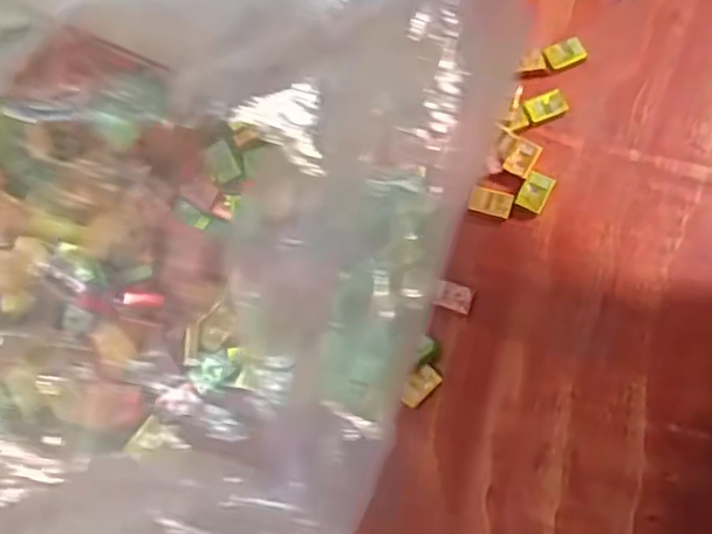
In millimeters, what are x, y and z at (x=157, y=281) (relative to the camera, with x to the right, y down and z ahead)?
(-114, 8, 392)

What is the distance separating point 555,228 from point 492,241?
41 millimetres

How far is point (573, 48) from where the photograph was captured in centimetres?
45.5

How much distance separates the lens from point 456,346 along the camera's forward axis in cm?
41.2

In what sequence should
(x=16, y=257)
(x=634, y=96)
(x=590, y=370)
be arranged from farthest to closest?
(x=634, y=96)
(x=590, y=370)
(x=16, y=257)

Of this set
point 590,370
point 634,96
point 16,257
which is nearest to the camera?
point 16,257

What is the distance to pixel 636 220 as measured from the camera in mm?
432

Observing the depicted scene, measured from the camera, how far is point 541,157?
44.2 centimetres

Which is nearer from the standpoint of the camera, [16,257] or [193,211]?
[16,257]

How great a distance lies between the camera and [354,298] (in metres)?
0.410

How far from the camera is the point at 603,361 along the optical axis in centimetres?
41.2

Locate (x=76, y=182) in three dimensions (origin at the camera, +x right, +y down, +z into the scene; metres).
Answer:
(-0.152, -0.046, 0.372)

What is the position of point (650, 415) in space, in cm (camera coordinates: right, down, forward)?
(17.4, 8.8, 40.4)

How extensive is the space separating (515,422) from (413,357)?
71 millimetres

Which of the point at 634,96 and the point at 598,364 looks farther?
the point at 634,96

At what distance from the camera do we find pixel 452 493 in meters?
0.389

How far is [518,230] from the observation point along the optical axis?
1.402ft

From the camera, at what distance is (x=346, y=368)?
0.402 m

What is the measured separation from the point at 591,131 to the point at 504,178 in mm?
72

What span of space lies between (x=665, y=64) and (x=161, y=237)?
0.349m

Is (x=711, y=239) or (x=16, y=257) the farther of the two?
(x=711, y=239)

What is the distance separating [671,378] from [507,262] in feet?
0.386

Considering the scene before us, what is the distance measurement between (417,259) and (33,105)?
0.228m
